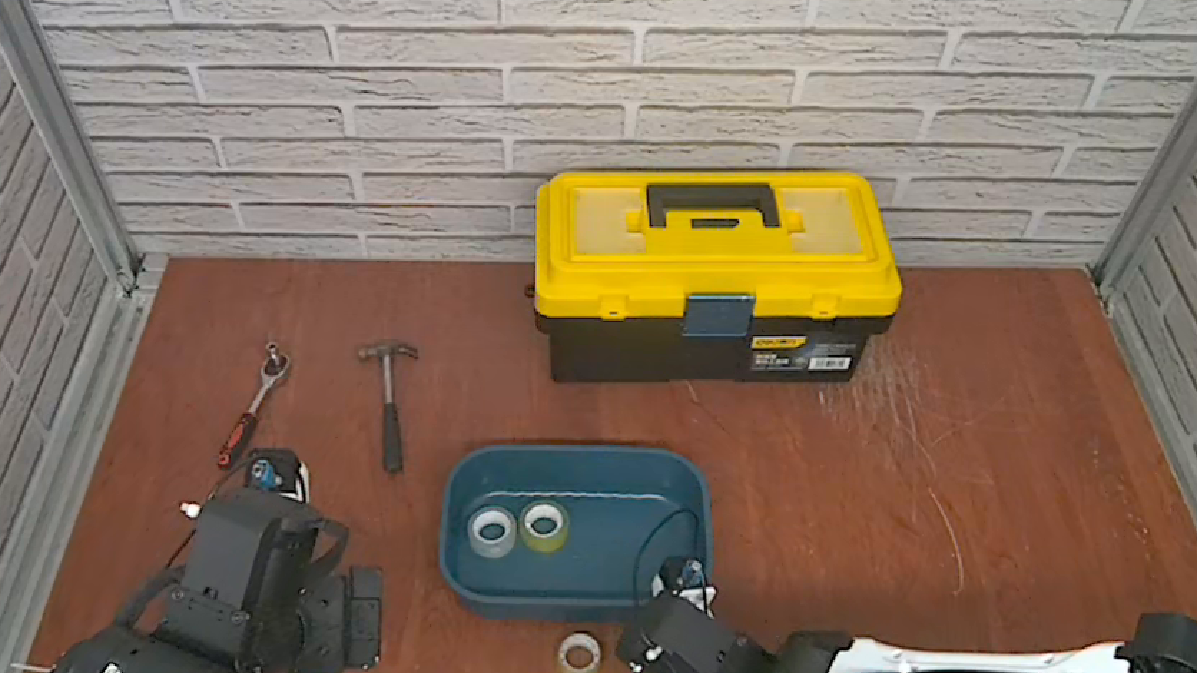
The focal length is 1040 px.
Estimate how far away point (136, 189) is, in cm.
118.6
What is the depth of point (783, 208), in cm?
104.2
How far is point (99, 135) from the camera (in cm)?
112.6
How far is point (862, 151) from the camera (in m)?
1.15
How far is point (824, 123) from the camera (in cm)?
112.1
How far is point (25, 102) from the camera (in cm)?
105.2
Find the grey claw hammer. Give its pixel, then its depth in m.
(388, 354), 1.140 m
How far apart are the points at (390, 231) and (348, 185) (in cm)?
7.7
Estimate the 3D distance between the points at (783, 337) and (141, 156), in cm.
73.4
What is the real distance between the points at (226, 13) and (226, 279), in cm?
32.1
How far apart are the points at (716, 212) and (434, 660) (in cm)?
50.9
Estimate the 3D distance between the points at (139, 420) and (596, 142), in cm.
57.0
